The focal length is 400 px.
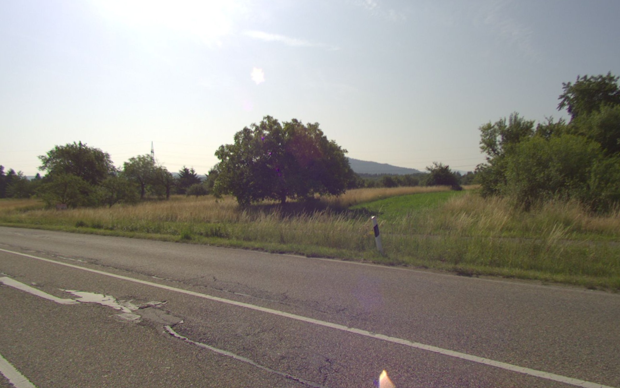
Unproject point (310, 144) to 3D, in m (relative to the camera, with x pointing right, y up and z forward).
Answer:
(0.05, 3.55, 29.14)

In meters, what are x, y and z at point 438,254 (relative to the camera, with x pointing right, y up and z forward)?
(3.18, -1.46, 10.07)

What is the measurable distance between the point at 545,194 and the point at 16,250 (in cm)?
2197

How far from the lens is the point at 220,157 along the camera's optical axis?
30.7m

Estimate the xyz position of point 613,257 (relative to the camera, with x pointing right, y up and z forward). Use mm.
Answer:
(5887, -1195, 8020)

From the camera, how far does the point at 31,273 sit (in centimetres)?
838

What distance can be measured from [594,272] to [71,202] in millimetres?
48989

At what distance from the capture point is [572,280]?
6610 millimetres

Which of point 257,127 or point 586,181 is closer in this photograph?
point 586,181

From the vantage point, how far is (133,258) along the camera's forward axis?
33.7ft

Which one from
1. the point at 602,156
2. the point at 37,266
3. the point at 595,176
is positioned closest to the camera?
the point at 37,266

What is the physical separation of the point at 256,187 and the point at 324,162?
18.6 ft

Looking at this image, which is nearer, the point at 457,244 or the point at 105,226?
the point at 457,244

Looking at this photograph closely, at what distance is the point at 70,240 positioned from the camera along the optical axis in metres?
15.5

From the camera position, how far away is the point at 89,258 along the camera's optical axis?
1029cm

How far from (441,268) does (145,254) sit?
785 centimetres

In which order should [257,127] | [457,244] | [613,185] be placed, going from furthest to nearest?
[257,127]
[613,185]
[457,244]

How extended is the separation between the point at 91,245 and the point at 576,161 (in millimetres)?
20231

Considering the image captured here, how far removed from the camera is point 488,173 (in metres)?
30.5

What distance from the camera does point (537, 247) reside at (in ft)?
34.2

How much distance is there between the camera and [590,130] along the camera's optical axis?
90.7 feet

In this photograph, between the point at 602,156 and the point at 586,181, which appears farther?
the point at 602,156

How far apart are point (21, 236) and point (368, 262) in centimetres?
1799
